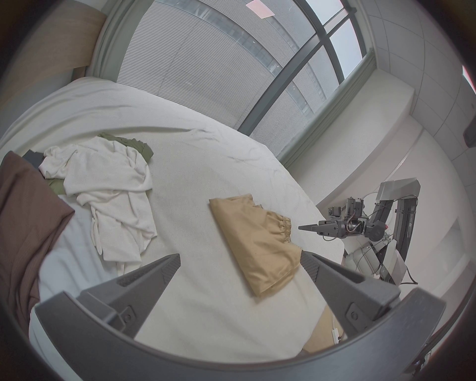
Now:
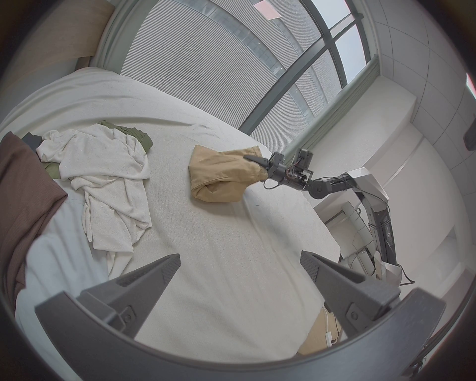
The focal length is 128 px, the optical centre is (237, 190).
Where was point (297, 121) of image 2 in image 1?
[296, 119]
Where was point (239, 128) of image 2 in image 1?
[239, 129]
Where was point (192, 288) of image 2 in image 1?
[197, 291]
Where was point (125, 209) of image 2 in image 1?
[130, 221]
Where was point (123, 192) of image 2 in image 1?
[127, 205]
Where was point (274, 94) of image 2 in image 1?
[272, 93]
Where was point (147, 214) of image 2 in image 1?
[152, 224]
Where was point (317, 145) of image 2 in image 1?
[317, 142]
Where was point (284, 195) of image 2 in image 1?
[286, 194]
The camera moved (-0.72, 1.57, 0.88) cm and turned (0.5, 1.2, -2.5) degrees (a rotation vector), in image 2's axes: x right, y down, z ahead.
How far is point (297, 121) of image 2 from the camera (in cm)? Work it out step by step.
In image 1: (296, 119)
Lens distortion: too large to triangulate
Estimated depth ≈ 148.6 cm
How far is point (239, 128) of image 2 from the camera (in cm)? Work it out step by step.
In image 1: (239, 129)
Lens distortion: small
Corrected for the turn = (239, 129) rotated by (-0.5, -1.2, 2.5) degrees = (239, 130)
Disparity in y = 130 - 128 = 2 px, too small to triangulate
Estimated depth ≈ 143.1 cm
